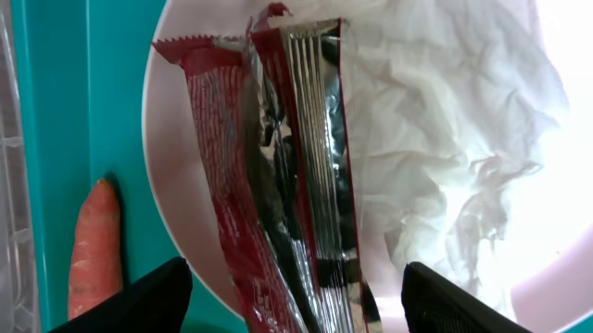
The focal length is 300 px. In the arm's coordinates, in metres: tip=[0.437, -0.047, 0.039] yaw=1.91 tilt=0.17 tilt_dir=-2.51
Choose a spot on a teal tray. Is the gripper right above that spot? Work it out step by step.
Teal tray: pixel (81, 38)
Where the gripper would land: (294, 273)
Gap right in the image ~ -0.084 m
Gap up in the image ~ 0.073 m
Image right, in the arm's axes = (cos(yaw), sin(yaw)) = (cos(1.91), sin(1.91)) = (-0.333, 0.943)
Image up, in the arm's axes = (-sin(yaw), cos(yaw)) = (-0.943, -0.333)
Move = gap right * image right + gap up * image up = -0.084 * (-0.333, 0.943) + 0.073 * (-0.943, -0.333) = (-0.041, -0.104) m
Target = tip + move = (0.437, -0.047) + (-0.041, -0.104) = (0.396, -0.151) m
Distance to move = sqrt((-0.041)**2 + (-0.104)**2) = 0.112 m
Lined up (within 0.02 m)? 0.112 >= 0.02, so no
